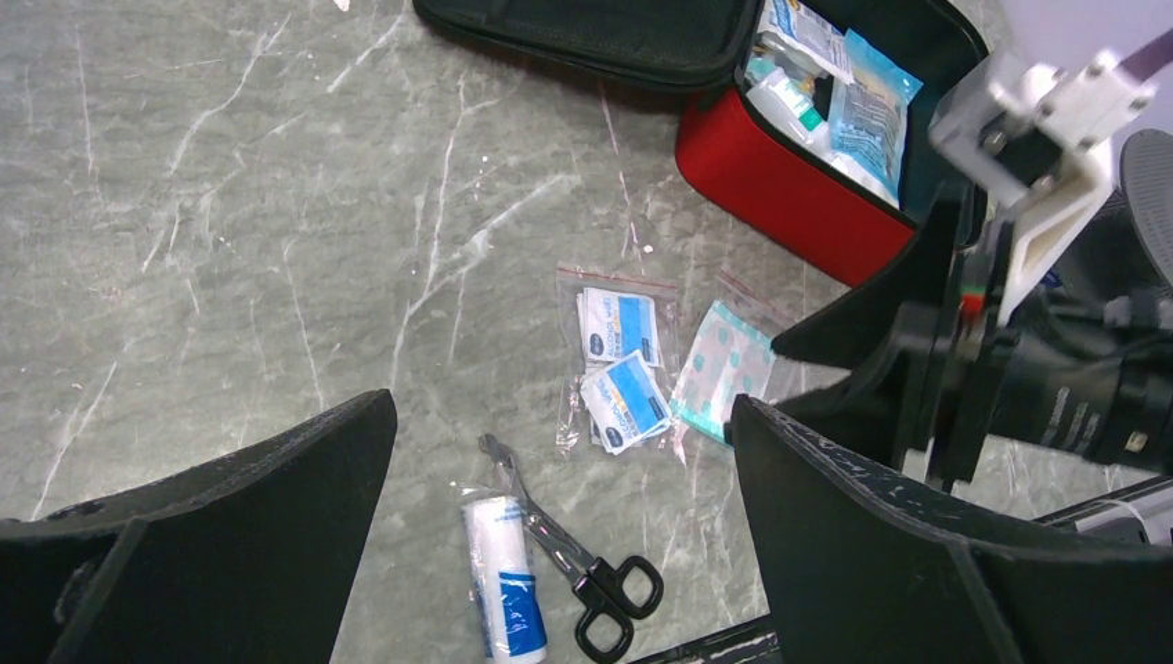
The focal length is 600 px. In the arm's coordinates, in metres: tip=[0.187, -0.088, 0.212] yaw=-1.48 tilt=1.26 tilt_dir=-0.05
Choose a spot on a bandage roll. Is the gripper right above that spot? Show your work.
Bandage roll: at (511, 625)
Going straight down, the gripper lands at: (426, 480)
Error right in the picture ≈ 0.043 m
Error up in the picture ≈ -0.071 m
Picture right, in the arm's axes = (cos(yaw), sin(yaw)) = (cos(-1.48), sin(-1.48)) = (0.091, -0.996)
Picture up, in the arm's axes = (-sin(yaw), cos(yaw)) = (0.996, 0.091)
Move = error right * picture right + error up * picture up = 0.043 * (0.091, -0.996) + (-0.071) * (0.996, 0.091) = (-0.067, -0.049) m
New position = tip + move = (0.187, -0.088) + (-0.067, -0.049) = (0.120, -0.137) m
Distance to move = sqrt((-0.067)^2 + (-0.049)^2) = 0.083 m
Lined up (within 0.02 m)? 0.083 >= 0.02, so no
